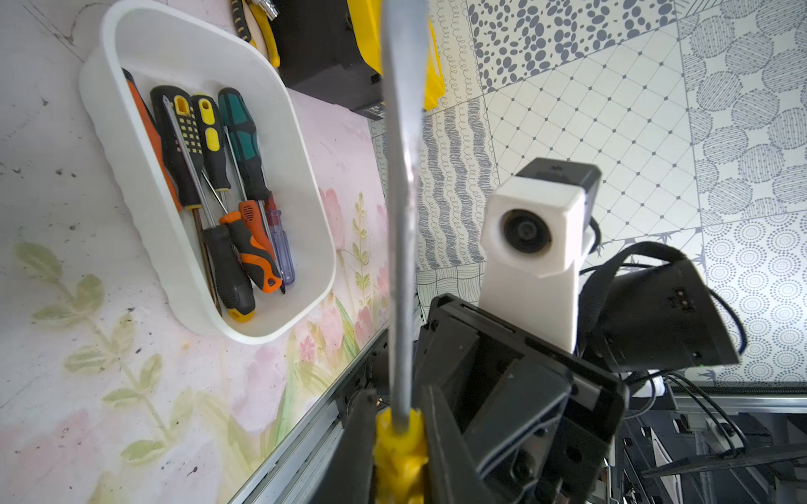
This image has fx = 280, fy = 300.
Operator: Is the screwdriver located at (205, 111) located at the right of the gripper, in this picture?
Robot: No
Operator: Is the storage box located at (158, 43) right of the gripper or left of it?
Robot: Looks like left.
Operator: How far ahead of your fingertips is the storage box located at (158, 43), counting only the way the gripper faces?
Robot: 20.2 cm forward.
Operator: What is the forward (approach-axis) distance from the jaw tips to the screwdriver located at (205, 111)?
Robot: 22.2 cm forward.
